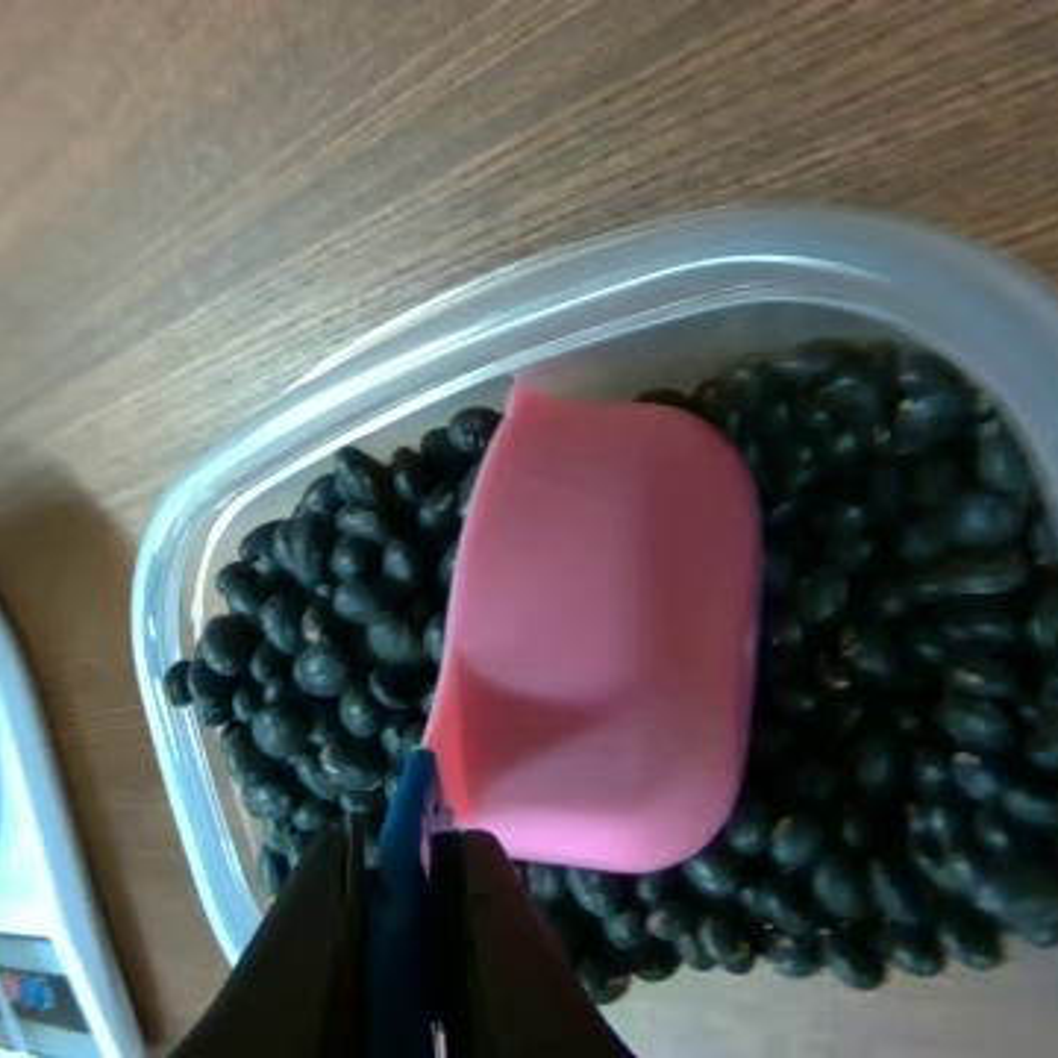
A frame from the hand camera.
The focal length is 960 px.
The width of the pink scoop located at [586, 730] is 4 centimetres.
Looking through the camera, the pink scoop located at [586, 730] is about 12 centimetres away.
